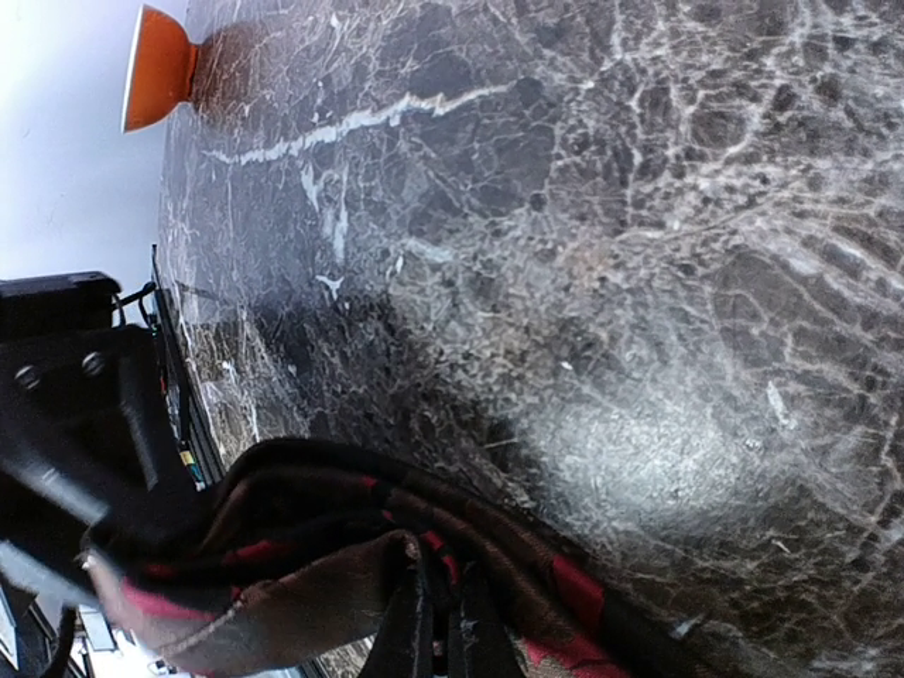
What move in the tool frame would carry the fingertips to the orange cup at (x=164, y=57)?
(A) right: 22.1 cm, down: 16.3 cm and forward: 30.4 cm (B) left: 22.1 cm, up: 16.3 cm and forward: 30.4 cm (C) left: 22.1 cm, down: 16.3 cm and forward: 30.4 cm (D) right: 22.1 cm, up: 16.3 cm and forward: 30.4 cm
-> B
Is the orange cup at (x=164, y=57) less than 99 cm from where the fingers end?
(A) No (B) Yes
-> B
